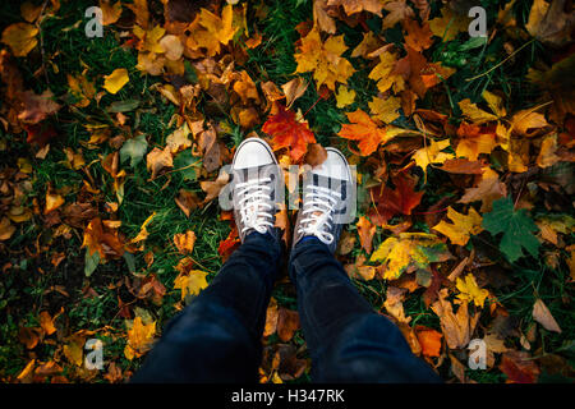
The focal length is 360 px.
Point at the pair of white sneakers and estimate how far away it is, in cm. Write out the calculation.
Location: (271, 189)
Opposite edges: (233, 180), (350, 207)
Size in pixels = sqrt((350 - 233)^2 + (207 - 180)^2) = 120 px
Actual size ≈ 25.5 cm
Depth = focal length * actual size / size in pixels = 360 * 25.5 / 120 = 76.5 cm
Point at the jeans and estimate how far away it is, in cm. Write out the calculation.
Location: (242, 325)
Opposite edges: (170, 322), (400, 332)
Size in pixels = sqrt((400 - 170)^2 + (332 - 322)^2) = 230 px
Actual size ≈ 31.1 cm
Depth = focal length * actual size / size in pixels = 360 * 31.1 / 230 = 48.7 cm
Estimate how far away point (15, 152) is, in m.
0.752
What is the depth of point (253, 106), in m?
0.724
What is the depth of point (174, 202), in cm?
75.2
